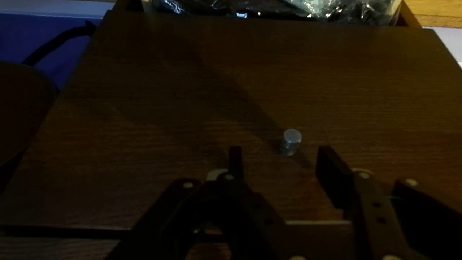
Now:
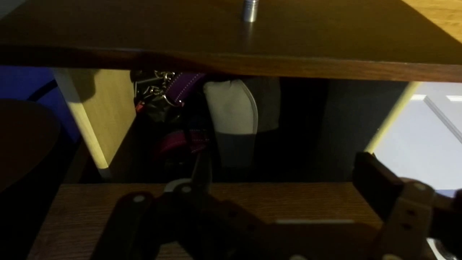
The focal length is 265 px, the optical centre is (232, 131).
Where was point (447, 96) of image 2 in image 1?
out of view
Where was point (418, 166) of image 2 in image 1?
out of view
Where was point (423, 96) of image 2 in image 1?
out of view
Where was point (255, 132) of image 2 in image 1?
hidden
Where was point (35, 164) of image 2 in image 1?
[26, 145]
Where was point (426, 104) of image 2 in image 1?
out of view
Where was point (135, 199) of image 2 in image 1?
on the gripper
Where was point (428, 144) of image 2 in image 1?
out of view
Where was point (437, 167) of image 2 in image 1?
out of view
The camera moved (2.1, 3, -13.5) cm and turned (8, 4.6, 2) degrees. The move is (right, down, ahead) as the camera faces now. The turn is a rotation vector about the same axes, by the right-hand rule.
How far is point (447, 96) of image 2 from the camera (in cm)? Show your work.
Match in image 1: out of view, so can't triangulate
Depth ≈ 110.9 cm
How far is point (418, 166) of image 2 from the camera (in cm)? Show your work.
Match in image 1: out of view, so can't triangulate
Depth ≈ 82.5 cm
